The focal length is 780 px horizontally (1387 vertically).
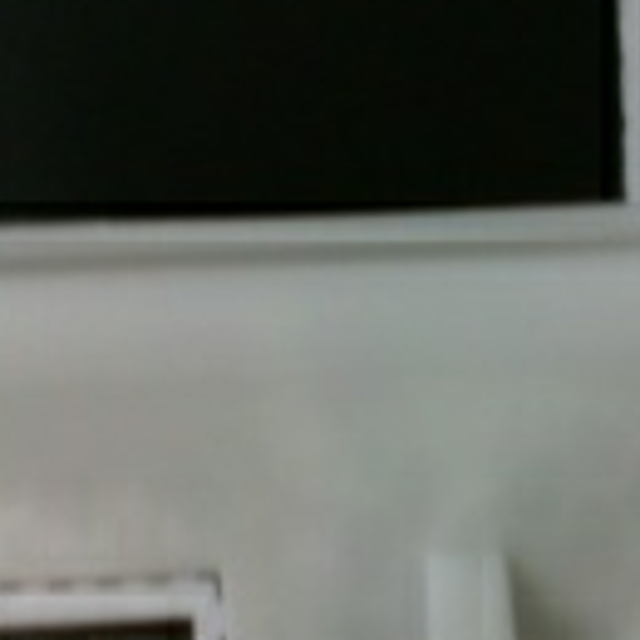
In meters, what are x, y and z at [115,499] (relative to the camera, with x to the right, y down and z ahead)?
(-0.019, 0.009, 0.074)

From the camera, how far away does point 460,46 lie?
0.316 feet

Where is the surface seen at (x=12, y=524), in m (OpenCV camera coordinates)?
(-0.028, 0.011, 0.075)

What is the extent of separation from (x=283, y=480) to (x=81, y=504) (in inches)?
0.73

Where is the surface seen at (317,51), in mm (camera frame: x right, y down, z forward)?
(0, -19, 98)

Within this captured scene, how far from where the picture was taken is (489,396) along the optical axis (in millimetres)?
70

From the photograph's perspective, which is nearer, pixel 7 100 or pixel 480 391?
pixel 480 391

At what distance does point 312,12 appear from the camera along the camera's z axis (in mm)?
97

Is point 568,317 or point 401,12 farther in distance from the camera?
point 401,12

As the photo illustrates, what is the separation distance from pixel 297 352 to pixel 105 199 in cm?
4.2

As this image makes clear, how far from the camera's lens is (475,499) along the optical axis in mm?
72

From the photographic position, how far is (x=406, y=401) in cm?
7.1

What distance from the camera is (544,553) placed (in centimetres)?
7.2

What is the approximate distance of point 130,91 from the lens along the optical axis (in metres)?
0.101

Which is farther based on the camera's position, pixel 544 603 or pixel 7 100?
pixel 7 100

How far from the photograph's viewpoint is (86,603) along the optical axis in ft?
0.251

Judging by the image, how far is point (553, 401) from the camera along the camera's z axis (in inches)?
2.74

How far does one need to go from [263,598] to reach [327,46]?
0.041m

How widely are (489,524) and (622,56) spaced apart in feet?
0.137

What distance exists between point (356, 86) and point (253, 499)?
3.8 centimetres
